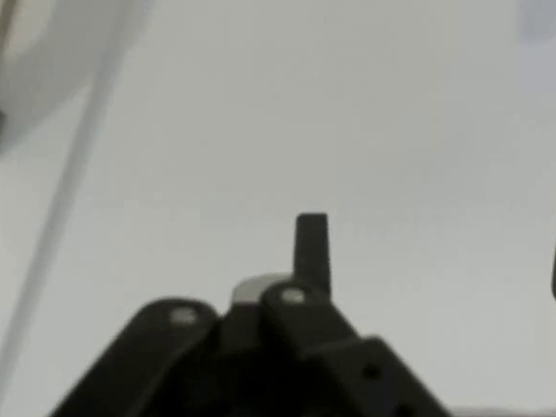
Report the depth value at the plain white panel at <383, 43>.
21.4 centimetres.
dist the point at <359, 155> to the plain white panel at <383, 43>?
3.9 centimetres.
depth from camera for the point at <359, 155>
23.4 centimetres.
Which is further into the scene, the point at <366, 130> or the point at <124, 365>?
The point at <366, 130>.
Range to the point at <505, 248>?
26.4 centimetres.
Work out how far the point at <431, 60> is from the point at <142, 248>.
11.5 centimetres.
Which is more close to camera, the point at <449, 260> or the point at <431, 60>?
The point at <431, 60>.
